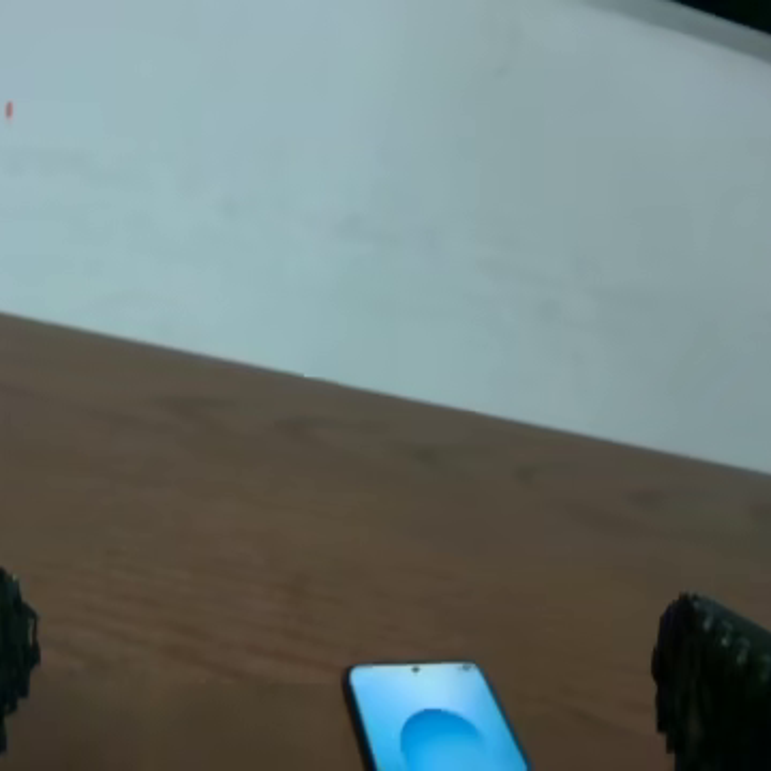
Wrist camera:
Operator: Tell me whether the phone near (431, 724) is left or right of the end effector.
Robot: right
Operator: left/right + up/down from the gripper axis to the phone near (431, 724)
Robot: right: 1.6 inches, then down: 8.2 inches
